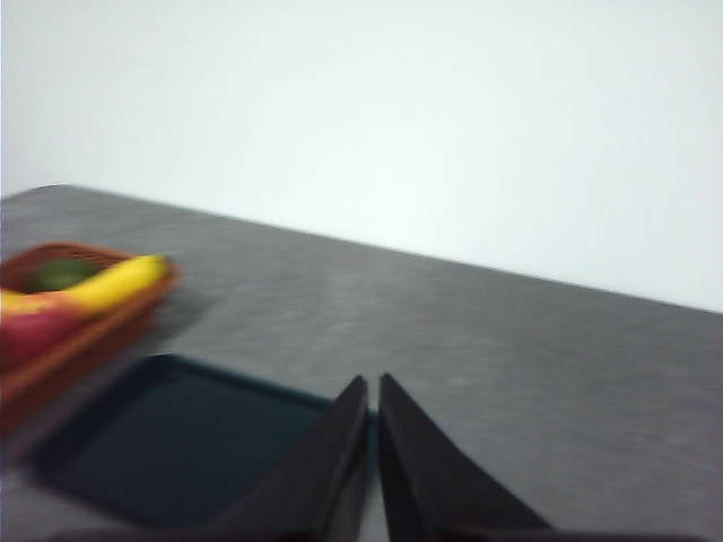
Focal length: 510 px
am i right that the point at (432, 335) is further from camera than the dark tray near (181, 434)
(1) Yes
(2) No
=> (1)
the depth at the point at (661, 355)?
(1) 60 cm
(2) 126 cm
=> (1)
Which of these two is further from the camera: the point at (546, 486), the point at (438, 302)?
(1) the point at (546, 486)
(2) the point at (438, 302)
=> (2)
